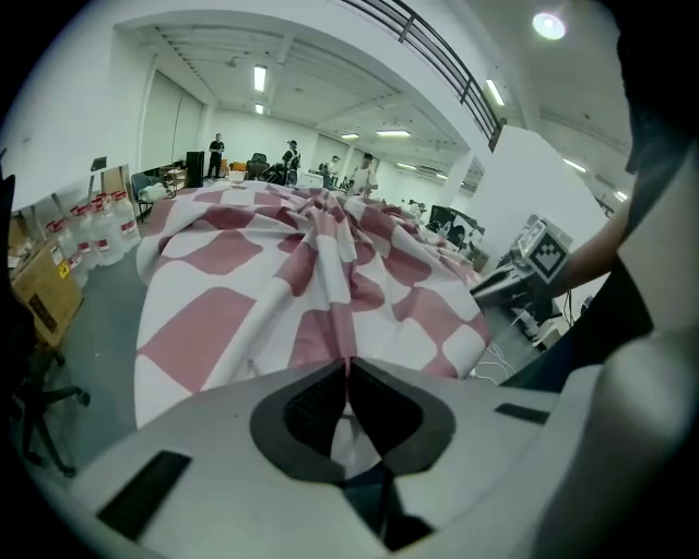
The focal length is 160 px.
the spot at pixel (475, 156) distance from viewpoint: 2.41 m.
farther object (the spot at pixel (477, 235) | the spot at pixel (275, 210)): The spot at pixel (477, 235).
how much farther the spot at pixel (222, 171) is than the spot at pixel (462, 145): 2.15 m.
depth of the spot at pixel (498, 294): 0.22 m.
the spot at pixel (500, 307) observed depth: 0.22 m.
